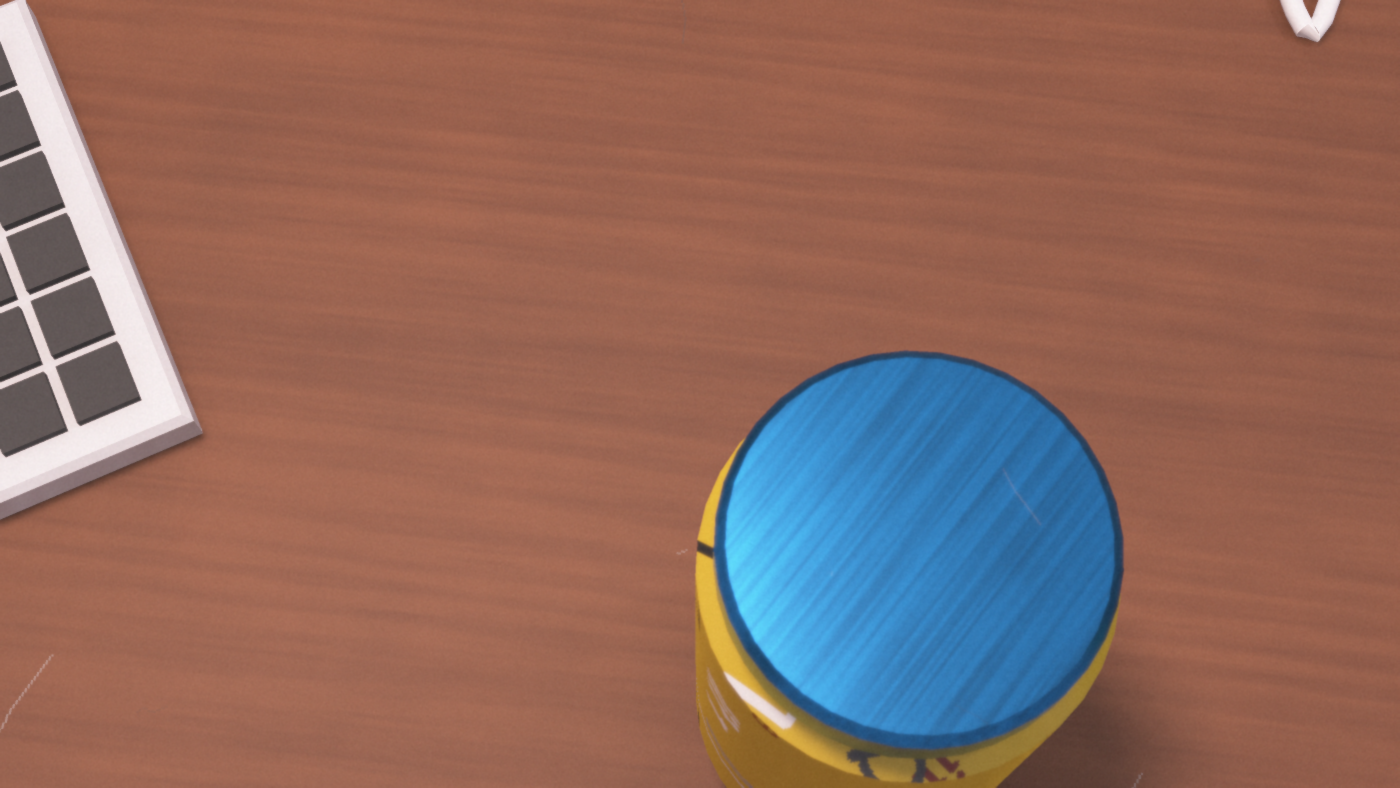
> Is the surface at (16, 338) less than 8.2 inches out from the lens?
Nope
> Check whether the distance from the camera to the jar at (901, 580) is below 9 inches.
Nope
> Estimate depth: the surface at (693, 646). In inches, please. Use a full sentence.
The photo places the surface at (693, 646) at a depth of 19.1 inches.
> Determine the distance from the jar at (901, 580) to the surface at (147, 360). In inches, please. Use a full sentence.
Measured point to point, the jar at (901, 580) and the surface at (147, 360) are 9.3 inches apart.
> Kindly provide the distance between the surface at (1290, 7) and the surface at (6, 129). In inches, please. Use a full sentence.
Measured point to point, the surface at (1290, 7) and the surface at (6, 129) are 13.4 inches apart.
> Please tell me the depth of the surface at (6, 129) as seen from the camera. In inches, please. Use a full sentence.
The z-distance from the camera to the surface at (6, 129) is 20.1 inches.
> Quick one: depth of the surface at (1290, 7), in inches? Use a full sentence.
The surface at (1290, 7) is at a depth of 21.2 inches.
> I'd like the distance from the camera to the surface at (241, 43). In inches, please. Use a full sentence.
The surface at (241, 43) appears at a camera distance of 21.2 inches.
